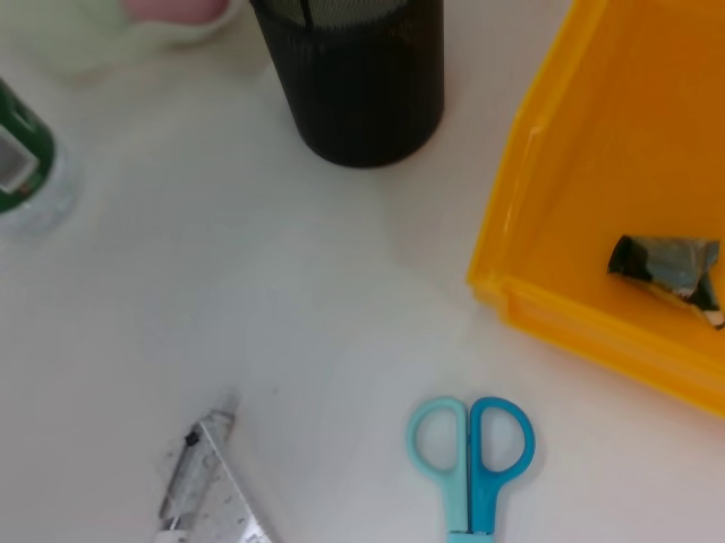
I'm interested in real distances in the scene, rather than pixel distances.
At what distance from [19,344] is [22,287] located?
30 mm

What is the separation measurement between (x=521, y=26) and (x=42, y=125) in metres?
0.251

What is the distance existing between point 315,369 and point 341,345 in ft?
0.053

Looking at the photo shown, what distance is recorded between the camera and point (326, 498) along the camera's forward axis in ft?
0.954

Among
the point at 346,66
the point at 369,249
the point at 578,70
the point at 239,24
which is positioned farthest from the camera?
the point at 239,24

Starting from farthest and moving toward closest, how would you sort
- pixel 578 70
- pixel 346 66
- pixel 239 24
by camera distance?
pixel 239 24 → pixel 346 66 → pixel 578 70

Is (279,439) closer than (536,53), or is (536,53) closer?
(279,439)

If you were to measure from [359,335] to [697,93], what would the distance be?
207 millimetres

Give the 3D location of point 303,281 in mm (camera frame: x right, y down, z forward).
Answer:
(-32, 4, 331)

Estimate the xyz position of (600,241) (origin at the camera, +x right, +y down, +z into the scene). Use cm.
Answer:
(10.7, -1.5, 32.0)

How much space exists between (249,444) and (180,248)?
0.106m

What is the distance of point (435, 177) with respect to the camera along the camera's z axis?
0.345 m

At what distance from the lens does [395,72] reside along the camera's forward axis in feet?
0.954

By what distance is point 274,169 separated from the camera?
1.173ft

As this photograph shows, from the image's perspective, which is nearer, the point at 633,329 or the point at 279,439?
the point at 633,329

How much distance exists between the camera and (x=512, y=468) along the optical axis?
0.929 feet

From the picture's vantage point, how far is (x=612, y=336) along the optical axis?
0.821ft

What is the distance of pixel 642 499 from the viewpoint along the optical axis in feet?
0.914

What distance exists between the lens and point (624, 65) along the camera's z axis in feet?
1.155

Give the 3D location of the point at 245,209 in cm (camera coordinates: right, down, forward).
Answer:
(-6.4, -3.2, 35.0)

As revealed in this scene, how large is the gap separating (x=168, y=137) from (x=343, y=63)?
0.136 meters

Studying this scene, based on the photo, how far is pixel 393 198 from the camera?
13.52 inches

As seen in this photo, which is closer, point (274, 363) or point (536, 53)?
point (274, 363)
